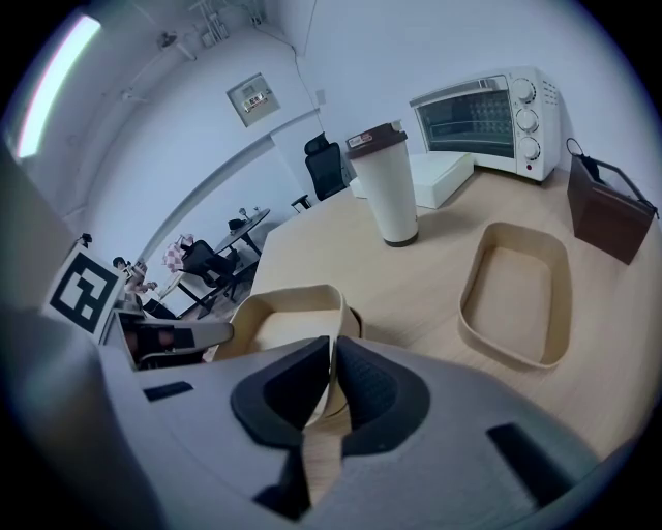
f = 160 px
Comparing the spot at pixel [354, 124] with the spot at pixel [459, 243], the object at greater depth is the spot at pixel [354, 124].
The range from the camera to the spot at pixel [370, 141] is 0.5 ft.
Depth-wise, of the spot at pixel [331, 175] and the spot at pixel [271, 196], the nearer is the spot at pixel [331, 175].
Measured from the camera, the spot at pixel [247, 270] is 7.5 ft away.
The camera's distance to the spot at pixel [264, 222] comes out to 6.8 ft.
